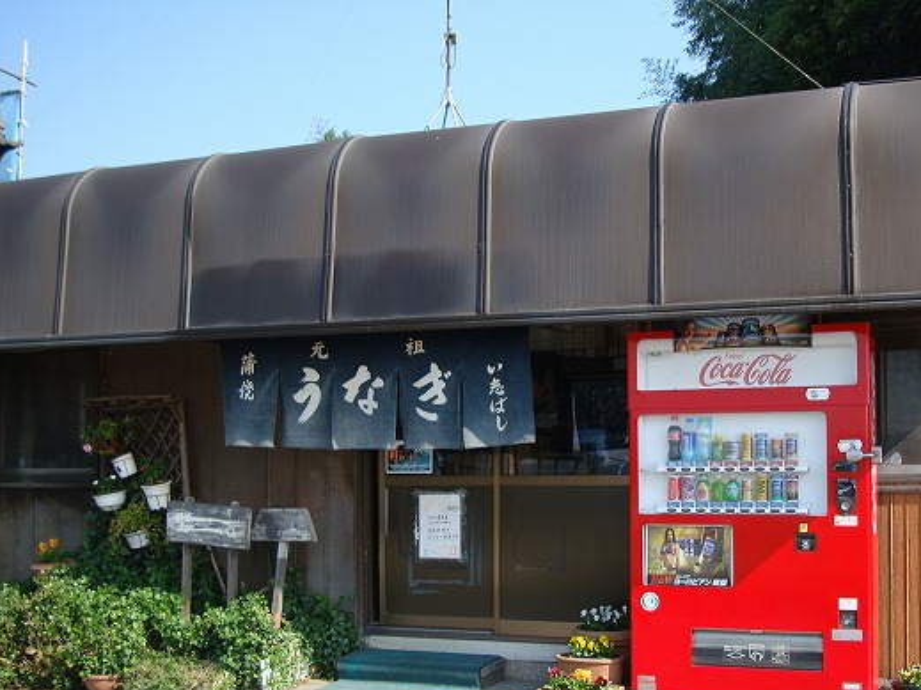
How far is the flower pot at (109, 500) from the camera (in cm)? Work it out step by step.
Endpoints: (94, 502), (126, 497)
Actual size ≈ 33.9 cm
Size in the image = √((126 − 94)² + (502 − 497)²) = 32 px
Focal length ≈ 1040 px
Depth = focal length × actual size ÷ size in the image = 1040 × 33.9 ÷ 32 = 1101.8 cm
